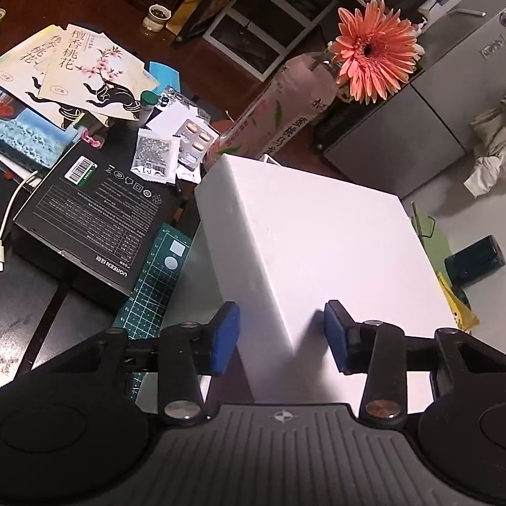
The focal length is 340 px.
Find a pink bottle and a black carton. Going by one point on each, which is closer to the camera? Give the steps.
Pink bottle: pixel (280, 111), depth ~ 32.8 cm
Black carton: pixel (97, 222), depth ~ 22.2 cm
Comparison: 22.2 < 32.8
Closer to the camera: black carton
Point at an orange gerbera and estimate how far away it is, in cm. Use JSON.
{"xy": [374, 52], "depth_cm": 28.0}
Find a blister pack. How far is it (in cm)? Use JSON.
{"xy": [193, 137], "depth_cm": 39.6}
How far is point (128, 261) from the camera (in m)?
0.226
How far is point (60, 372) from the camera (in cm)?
7.4
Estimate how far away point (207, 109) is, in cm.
46.6
